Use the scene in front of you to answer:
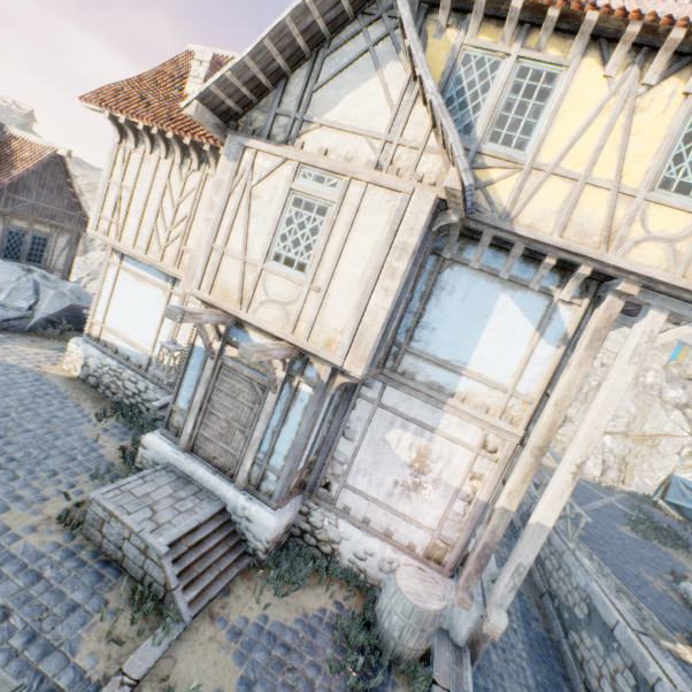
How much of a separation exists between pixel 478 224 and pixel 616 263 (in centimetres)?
202

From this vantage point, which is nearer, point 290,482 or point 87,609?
point 87,609

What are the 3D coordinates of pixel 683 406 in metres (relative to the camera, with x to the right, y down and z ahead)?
(27.93, 5.01, 30.92)

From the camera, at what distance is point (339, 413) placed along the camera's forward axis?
725 centimetres

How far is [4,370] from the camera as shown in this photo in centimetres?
933

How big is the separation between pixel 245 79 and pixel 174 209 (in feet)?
11.7

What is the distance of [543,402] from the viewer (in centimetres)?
866

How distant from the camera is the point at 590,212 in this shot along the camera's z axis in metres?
5.48

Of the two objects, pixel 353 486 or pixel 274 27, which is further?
pixel 353 486

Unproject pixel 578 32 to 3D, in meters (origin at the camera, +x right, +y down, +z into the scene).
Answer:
(3.26, -4.38, 5.20)

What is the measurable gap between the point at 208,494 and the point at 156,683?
2.74 m

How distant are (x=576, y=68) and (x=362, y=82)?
3154mm

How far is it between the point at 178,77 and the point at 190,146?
3462mm

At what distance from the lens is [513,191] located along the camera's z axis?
573 cm

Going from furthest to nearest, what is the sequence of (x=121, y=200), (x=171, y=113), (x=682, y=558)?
(x=682, y=558) > (x=121, y=200) > (x=171, y=113)

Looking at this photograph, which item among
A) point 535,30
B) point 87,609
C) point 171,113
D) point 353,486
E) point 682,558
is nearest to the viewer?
point 87,609

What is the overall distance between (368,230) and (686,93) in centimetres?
463

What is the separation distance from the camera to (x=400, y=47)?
5.79m

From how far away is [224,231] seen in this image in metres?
6.77

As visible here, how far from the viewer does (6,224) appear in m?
14.0

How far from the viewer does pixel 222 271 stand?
6804mm

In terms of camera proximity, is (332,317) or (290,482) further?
(290,482)

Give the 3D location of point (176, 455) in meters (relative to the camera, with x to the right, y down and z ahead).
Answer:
(-3.35, 2.17, 7.22)
